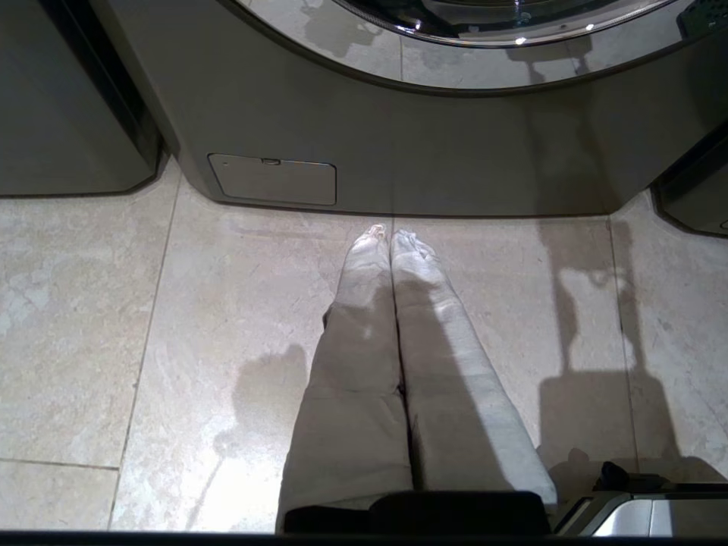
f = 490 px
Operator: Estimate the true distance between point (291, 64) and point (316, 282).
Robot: 332 mm.
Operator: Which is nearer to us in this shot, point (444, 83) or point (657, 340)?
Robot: Point (444, 83).
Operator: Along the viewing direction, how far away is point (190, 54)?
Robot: 453 mm.
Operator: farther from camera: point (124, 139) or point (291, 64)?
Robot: Point (124, 139).
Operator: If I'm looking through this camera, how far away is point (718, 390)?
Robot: 688 mm.
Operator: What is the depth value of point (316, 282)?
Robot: 719 mm.
